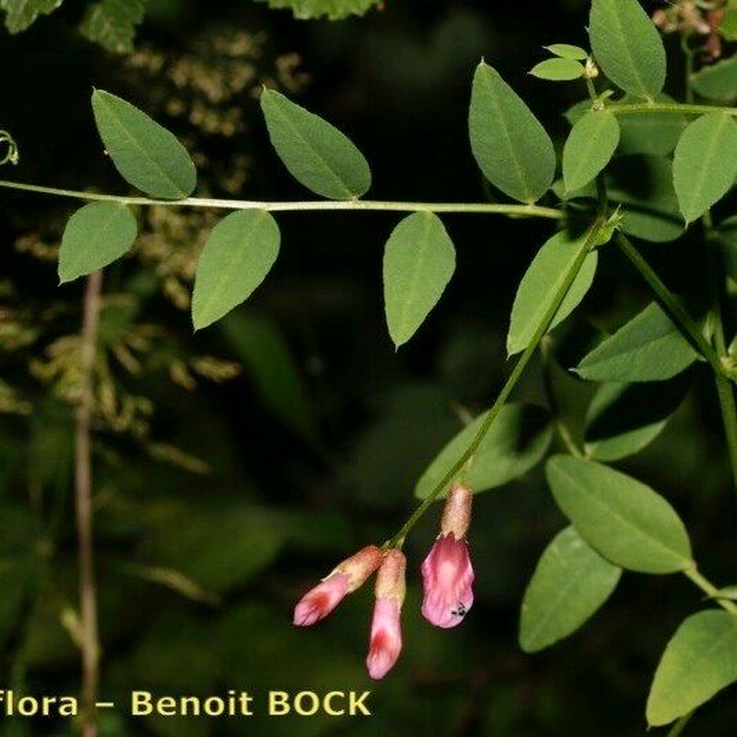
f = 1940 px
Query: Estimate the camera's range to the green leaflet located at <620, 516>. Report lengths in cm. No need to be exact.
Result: About 23 cm.
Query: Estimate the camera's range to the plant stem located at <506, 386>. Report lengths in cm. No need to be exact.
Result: About 20 cm.
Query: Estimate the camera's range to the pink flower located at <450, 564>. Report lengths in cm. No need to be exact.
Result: About 20 cm.
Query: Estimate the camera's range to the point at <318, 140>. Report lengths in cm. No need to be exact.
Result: About 21 cm.
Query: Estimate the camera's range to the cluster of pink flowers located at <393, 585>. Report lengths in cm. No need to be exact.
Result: About 21 cm.
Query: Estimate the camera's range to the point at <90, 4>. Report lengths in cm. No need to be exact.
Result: About 25 cm.
